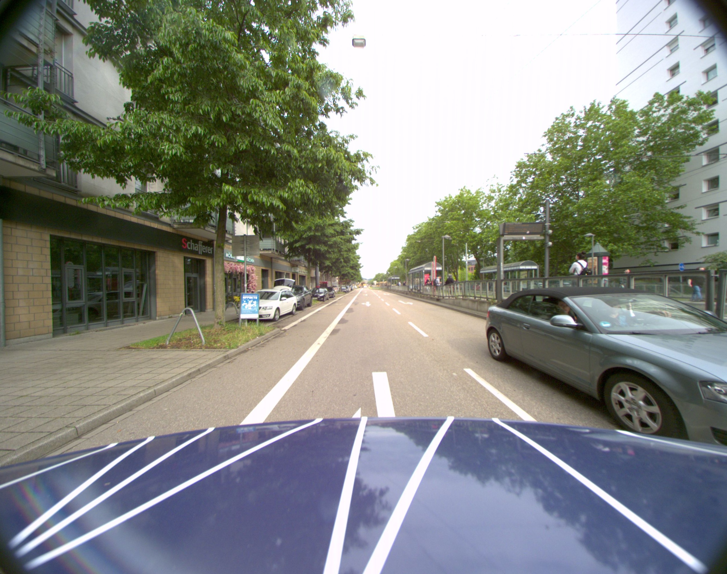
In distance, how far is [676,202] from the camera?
2817 centimetres

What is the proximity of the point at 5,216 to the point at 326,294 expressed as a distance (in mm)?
20890

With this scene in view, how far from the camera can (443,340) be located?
7503mm

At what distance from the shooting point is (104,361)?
18.6 feet

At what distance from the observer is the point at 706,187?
26.0 m

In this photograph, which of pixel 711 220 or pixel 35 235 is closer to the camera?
pixel 35 235

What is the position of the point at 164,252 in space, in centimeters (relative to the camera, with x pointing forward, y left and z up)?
(1143, 896, 167)

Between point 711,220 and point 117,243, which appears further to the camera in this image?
point 711,220

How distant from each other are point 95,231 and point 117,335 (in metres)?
3.48

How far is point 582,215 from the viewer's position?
31.0 m

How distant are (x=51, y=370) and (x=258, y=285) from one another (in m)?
16.5

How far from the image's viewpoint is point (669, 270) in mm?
27827

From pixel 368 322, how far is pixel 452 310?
5279 millimetres

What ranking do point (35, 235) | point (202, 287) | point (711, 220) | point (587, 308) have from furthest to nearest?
point (711, 220)
point (202, 287)
point (35, 235)
point (587, 308)

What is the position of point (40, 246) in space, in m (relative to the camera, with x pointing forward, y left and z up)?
(7.04, 8.96, 1.20)

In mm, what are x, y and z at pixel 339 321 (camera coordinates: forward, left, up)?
(12228, 1223, -1513)

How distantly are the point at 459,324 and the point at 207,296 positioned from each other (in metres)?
13.4

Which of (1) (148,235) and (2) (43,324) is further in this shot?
(1) (148,235)

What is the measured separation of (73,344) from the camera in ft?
23.6

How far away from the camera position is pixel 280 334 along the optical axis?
31.3 ft

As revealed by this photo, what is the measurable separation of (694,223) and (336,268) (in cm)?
4041

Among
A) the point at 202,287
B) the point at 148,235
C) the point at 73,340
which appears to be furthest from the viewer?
the point at 202,287

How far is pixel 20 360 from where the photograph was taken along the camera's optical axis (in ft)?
18.6
